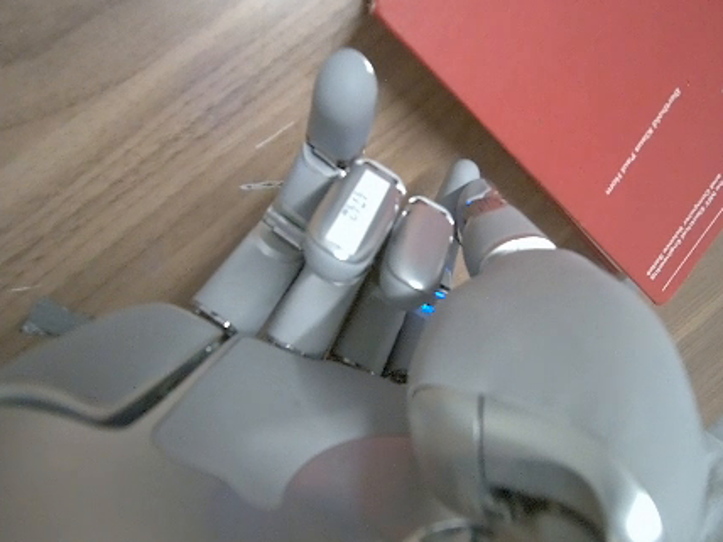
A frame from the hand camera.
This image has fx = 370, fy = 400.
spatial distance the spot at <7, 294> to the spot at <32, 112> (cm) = 6.5
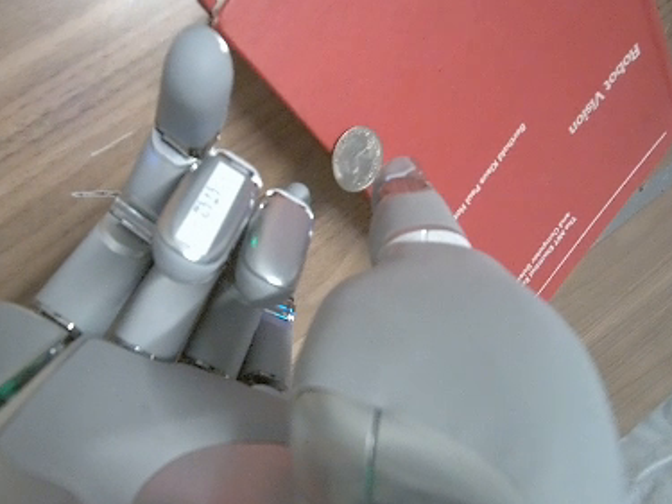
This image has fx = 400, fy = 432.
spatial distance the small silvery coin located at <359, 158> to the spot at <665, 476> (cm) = 47.5
